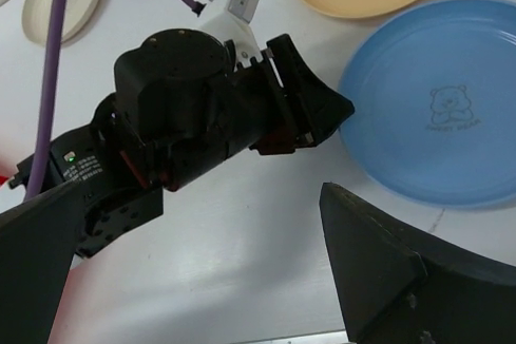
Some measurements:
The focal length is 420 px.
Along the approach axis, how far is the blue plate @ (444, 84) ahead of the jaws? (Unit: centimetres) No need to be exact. Roughly 21 cm.
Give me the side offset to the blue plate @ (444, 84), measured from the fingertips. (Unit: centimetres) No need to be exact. Around 22 cm right.
